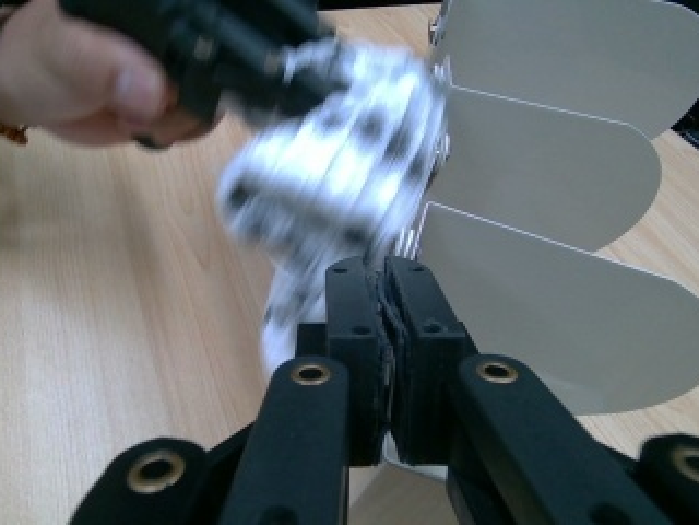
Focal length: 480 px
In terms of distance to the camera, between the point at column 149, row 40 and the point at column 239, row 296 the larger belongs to the point at column 239, row 296.
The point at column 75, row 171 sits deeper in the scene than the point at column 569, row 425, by 26 cm.
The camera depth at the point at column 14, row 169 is 32 cm.
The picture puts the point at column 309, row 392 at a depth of 7 cm.
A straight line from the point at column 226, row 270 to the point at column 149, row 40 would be 16 cm long.
